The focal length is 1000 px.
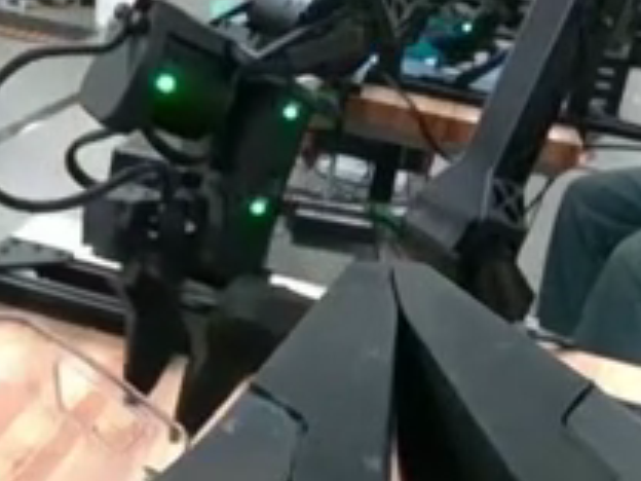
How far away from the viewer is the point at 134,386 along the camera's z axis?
622 millimetres

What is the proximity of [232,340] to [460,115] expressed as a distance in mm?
1325

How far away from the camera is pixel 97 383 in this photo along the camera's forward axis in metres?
0.723

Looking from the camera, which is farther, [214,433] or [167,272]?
[167,272]

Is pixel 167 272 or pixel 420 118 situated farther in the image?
pixel 420 118

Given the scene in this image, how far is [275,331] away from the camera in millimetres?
520

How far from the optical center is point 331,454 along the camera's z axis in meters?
0.066

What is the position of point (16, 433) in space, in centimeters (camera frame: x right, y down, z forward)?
(-19.5, 12.2, 65.1)

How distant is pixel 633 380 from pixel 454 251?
273 millimetres

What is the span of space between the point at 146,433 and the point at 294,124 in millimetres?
240

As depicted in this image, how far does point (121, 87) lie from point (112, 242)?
0.098 m

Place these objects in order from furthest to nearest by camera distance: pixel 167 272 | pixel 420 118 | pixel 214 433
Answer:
pixel 420 118 → pixel 167 272 → pixel 214 433

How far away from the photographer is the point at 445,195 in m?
0.719

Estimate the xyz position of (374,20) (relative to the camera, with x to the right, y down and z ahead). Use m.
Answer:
(0.032, -0.133, 0.592)

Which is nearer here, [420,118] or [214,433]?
[214,433]

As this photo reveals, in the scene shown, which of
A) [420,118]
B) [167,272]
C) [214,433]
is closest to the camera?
[214,433]

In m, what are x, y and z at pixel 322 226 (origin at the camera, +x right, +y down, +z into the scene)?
(0.003, -0.045, 2.778)

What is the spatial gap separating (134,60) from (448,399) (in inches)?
19.14

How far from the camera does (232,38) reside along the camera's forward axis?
0.566 m

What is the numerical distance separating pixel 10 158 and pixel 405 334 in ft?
12.220

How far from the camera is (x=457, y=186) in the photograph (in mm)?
717

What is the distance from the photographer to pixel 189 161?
0.584 metres

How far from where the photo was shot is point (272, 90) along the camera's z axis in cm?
57.5
